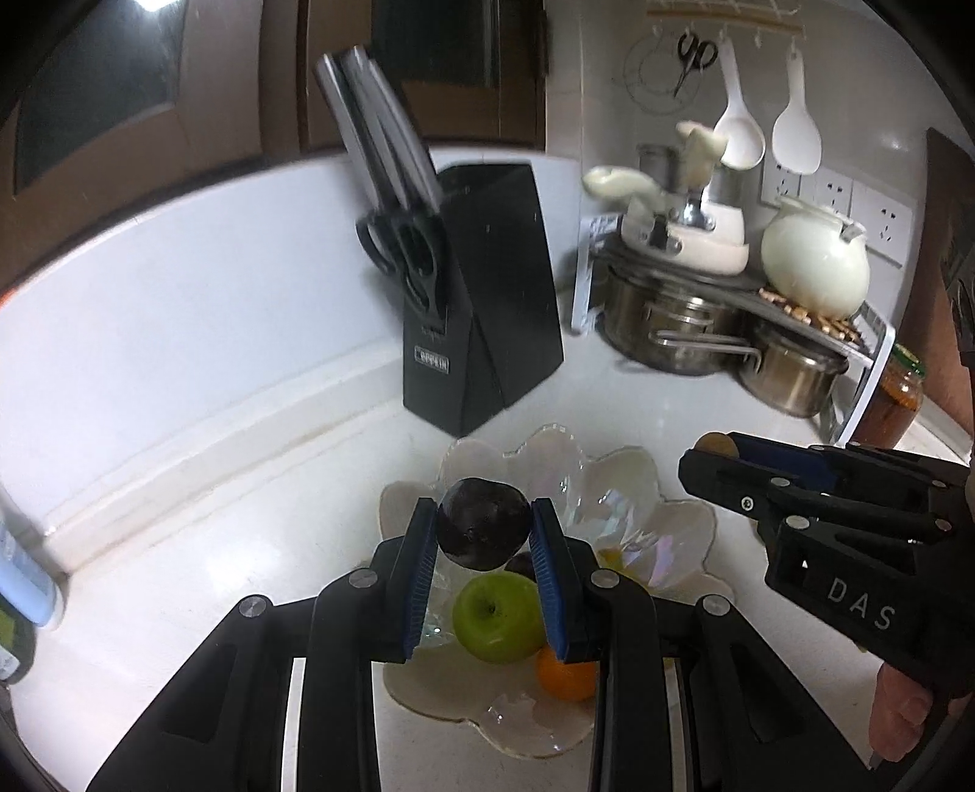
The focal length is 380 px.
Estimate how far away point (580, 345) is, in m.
0.486
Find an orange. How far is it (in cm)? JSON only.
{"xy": [563, 677], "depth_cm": 13.8}
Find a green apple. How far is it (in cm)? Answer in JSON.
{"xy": [500, 616], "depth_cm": 16.0}
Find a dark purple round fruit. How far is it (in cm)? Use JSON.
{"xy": [484, 532], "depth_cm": 10.6}
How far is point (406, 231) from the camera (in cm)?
22.6
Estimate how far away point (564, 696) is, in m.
0.140
